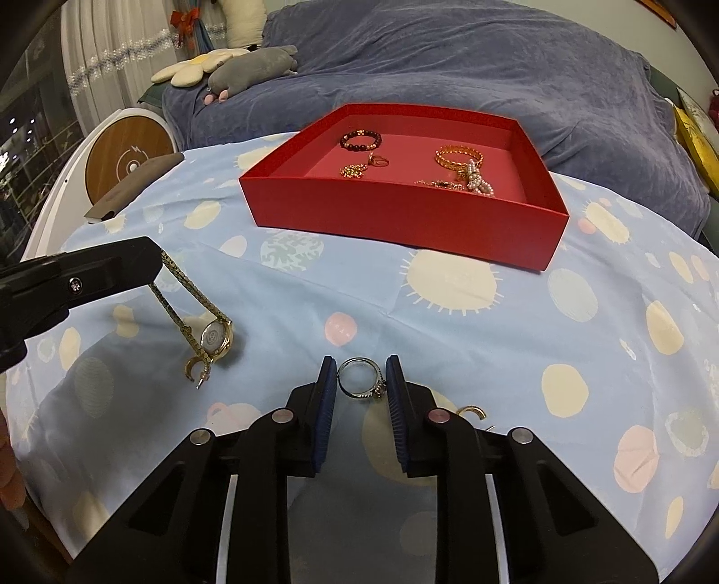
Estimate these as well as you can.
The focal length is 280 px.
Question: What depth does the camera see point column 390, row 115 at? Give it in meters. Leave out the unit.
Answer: 0.323

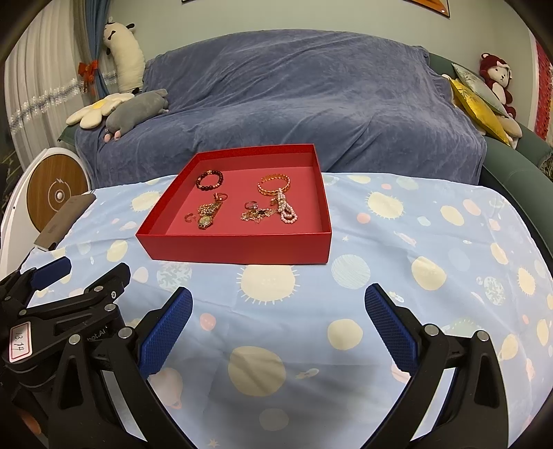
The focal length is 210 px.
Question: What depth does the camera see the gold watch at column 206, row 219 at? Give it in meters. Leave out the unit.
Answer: 0.306

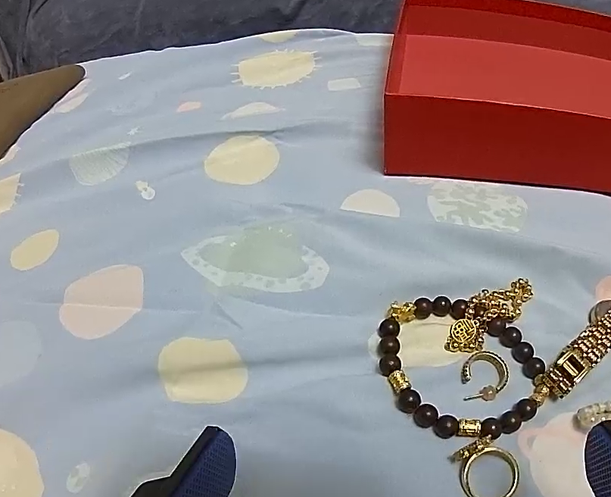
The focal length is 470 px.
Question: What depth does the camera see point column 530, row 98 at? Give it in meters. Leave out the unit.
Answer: 0.312

